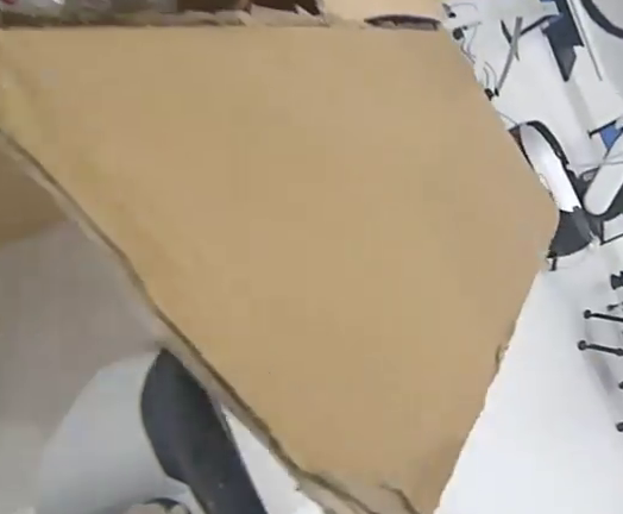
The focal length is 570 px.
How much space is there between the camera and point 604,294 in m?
3.955

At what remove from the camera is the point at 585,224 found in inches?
108.82

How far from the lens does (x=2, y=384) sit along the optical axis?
0.258 metres

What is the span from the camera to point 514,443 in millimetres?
2181

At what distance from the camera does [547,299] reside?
302.6 cm

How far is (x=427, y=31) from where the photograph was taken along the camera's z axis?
12.11 inches

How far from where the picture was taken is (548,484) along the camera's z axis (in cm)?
222.6
